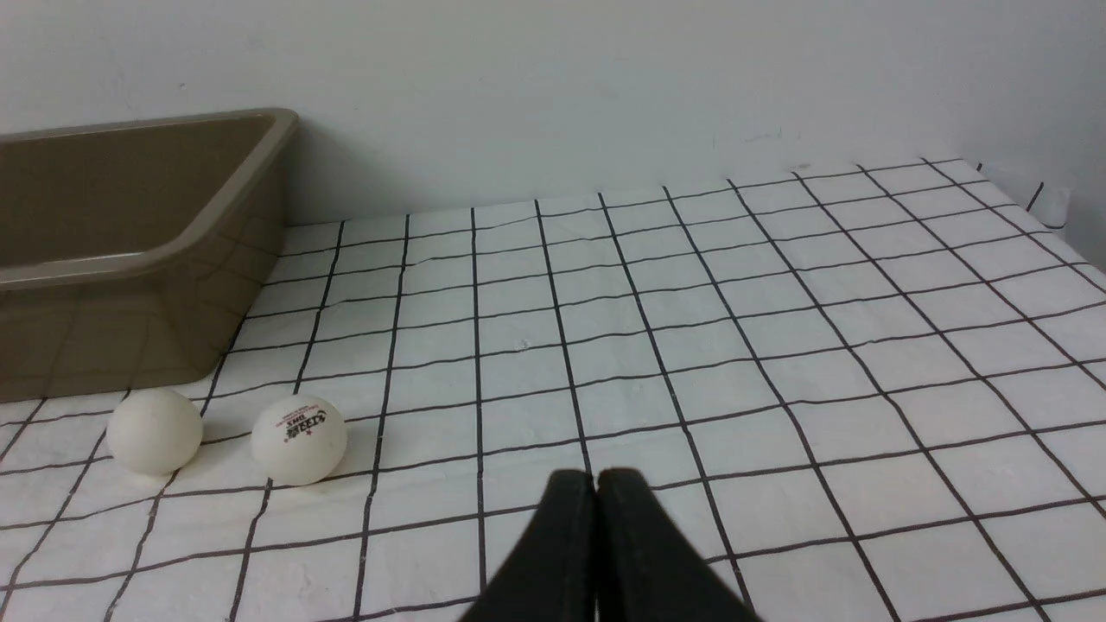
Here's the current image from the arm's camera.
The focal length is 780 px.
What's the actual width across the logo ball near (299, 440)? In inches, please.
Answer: 1.6 inches
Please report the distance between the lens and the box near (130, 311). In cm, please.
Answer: 39.7 centimetres
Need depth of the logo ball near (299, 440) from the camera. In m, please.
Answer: 0.346 metres
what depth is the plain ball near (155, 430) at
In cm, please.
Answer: 36.2 centimetres
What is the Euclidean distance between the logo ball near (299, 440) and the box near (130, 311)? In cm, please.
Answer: 12.8 centimetres
